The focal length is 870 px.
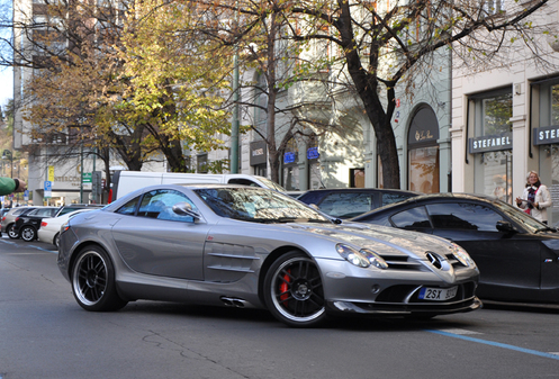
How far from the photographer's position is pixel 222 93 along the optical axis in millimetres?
32671

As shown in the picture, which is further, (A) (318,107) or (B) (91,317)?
(A) (318,107)

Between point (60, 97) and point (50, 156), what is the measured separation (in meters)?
9.96

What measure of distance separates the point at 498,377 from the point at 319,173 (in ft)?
96.1

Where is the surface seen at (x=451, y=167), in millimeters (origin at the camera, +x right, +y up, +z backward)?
(5084, 665, -25714)

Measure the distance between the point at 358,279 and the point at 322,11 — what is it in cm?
1057

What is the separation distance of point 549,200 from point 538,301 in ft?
21.2

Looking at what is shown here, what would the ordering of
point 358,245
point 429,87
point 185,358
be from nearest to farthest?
1. point 185,358
2. point 358,245
3. point 429,87

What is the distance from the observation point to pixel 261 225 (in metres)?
8.35

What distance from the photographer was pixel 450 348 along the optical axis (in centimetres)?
687

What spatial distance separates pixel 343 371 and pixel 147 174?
17.1 meters

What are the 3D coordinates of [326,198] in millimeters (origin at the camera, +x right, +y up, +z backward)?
(767, -146, -14167)

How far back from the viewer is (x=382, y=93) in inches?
1138

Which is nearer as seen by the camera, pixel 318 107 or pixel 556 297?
pixel 556 297

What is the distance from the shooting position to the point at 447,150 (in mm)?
26005

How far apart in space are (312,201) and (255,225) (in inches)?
234

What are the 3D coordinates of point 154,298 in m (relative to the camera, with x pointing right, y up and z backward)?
(-1.30, -1.13, -9.10)

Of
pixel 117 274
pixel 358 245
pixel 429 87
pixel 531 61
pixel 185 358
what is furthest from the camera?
pixel 429 87

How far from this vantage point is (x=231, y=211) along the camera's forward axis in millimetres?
8800

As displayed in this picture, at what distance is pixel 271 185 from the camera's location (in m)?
20.2

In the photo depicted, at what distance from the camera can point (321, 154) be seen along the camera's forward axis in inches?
1352

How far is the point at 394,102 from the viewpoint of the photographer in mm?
19056

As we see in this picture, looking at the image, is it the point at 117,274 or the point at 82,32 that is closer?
the point at 117,274
